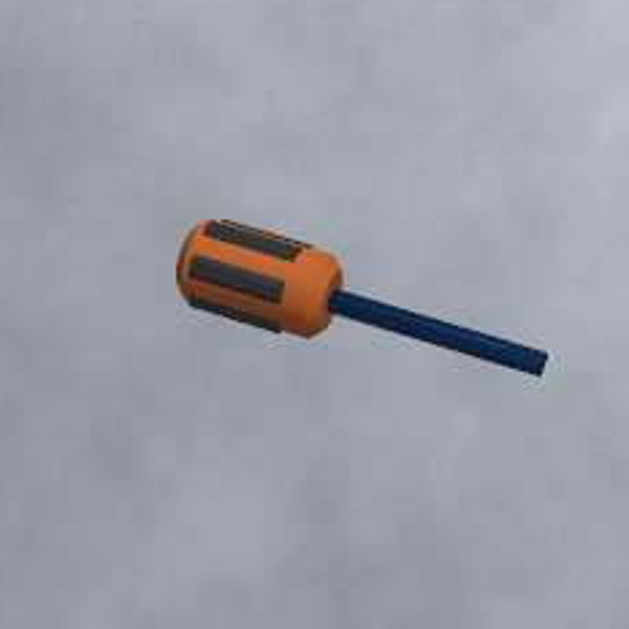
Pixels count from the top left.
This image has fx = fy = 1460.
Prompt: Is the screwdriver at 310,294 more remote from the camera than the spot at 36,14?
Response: no

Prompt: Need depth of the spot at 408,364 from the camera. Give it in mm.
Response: about 387 mm

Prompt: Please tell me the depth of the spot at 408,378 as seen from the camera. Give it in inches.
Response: about 15.2 in

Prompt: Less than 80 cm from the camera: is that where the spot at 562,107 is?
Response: yes

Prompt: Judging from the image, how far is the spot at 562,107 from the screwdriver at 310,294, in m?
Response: about 0.090 m

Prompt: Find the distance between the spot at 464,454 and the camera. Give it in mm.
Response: about 378 mm

